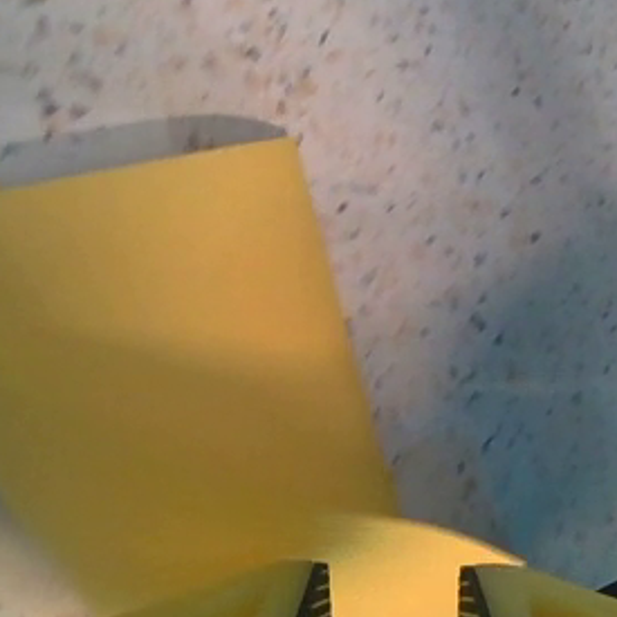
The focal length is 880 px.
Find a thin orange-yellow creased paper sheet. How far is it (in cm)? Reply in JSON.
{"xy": [126, 335], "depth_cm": 11.8}
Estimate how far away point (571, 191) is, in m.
0.207
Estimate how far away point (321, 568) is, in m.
0.091
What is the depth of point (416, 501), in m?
0.162
